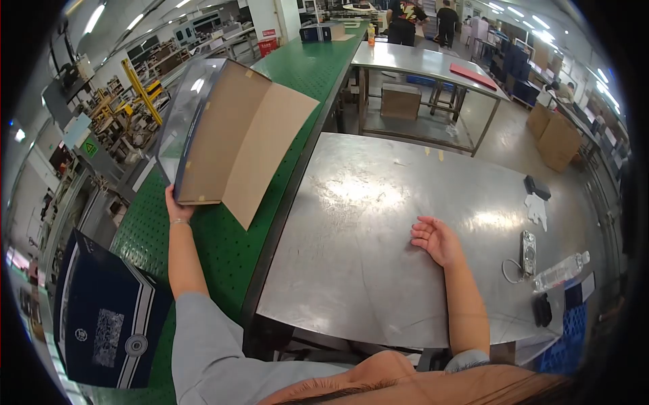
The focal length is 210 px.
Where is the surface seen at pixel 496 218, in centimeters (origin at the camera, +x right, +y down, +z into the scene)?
(54.8, 3.6, 46.9)

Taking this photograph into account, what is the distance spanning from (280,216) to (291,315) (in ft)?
0.864

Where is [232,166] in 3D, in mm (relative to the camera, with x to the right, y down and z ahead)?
(-262, -120, 567)

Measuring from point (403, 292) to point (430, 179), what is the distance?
0.361 m

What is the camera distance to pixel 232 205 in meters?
0.566

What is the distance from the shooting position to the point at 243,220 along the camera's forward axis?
538mm

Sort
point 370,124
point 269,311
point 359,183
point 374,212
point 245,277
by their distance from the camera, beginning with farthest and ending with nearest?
point 370,124 > point 359,183 > point 374,212 > point 245,277 > point 269,311

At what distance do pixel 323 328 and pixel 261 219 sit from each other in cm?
32.4

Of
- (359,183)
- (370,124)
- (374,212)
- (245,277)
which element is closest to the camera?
(245,277)

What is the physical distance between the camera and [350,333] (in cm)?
37.9

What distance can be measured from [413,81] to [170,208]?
9.525 ft

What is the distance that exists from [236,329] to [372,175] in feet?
1.803

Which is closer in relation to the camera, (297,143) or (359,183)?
(359,183)

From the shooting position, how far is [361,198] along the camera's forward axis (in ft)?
1.845

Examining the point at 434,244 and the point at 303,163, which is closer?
the point at 434,244

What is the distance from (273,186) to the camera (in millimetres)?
611

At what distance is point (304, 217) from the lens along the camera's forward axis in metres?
0.549

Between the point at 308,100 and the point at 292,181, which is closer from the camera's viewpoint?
the point at 308,100

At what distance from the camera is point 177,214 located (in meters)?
0.482

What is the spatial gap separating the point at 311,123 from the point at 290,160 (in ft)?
0.719

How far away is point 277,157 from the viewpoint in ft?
1.596

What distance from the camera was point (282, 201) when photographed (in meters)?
0.577

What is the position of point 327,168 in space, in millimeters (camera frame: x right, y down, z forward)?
(20, -117, 635)
